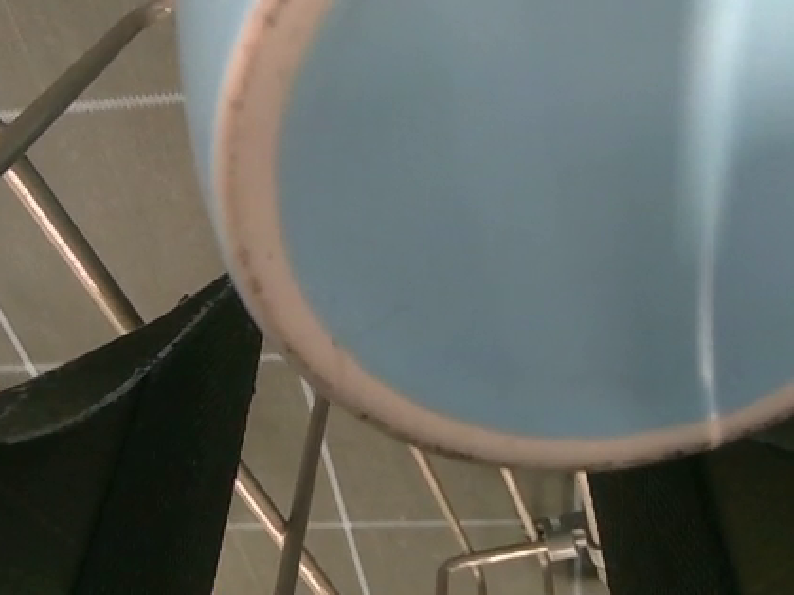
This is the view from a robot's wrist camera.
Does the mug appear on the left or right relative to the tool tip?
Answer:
Right.
